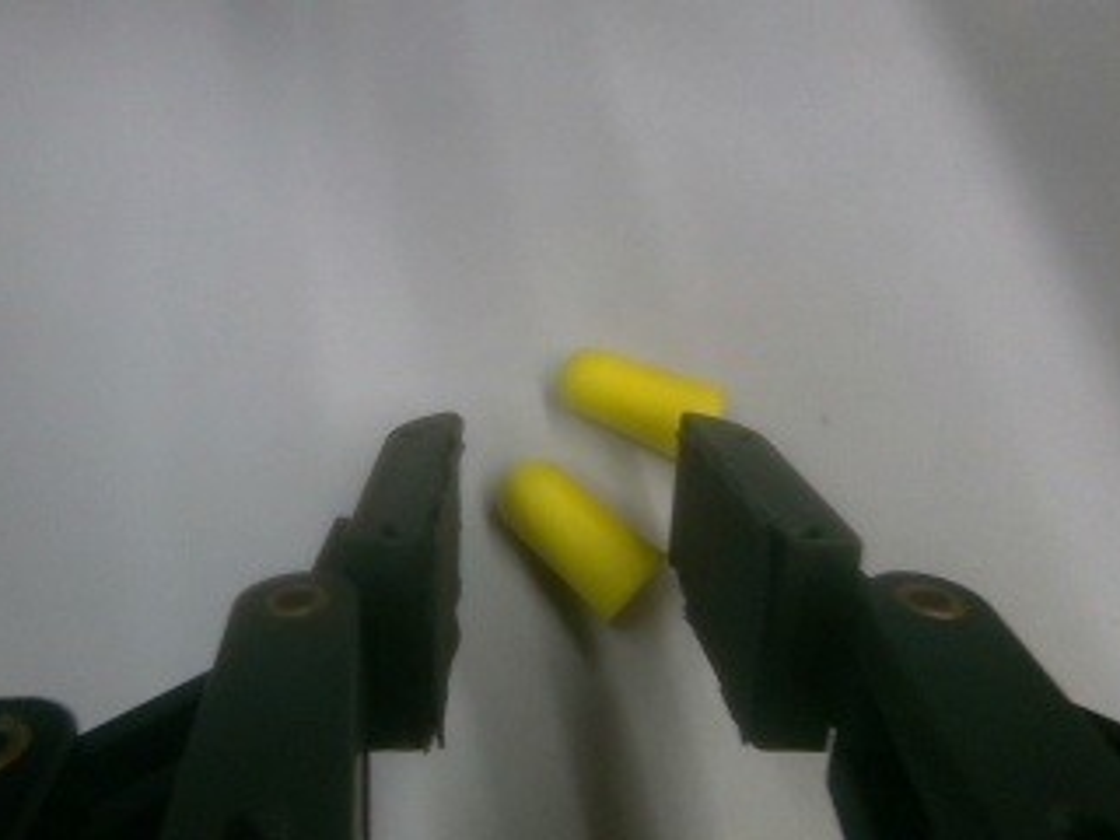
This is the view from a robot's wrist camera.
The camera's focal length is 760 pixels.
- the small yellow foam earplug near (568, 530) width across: 1.0 centimetres
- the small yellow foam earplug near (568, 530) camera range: 10.4 centimetres
